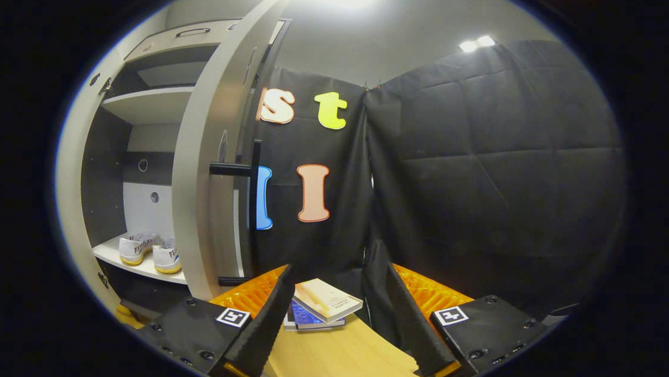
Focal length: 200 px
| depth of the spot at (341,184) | 106.7 centimeters |
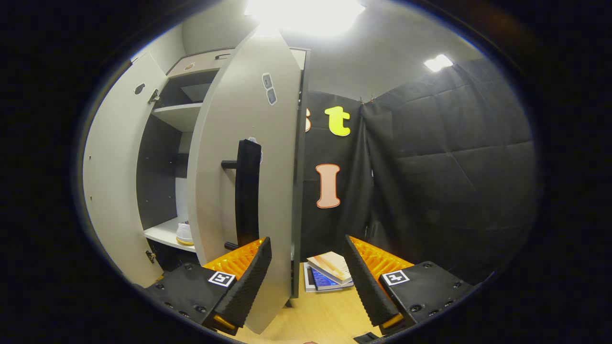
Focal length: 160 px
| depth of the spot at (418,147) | 66.3 centimeters |
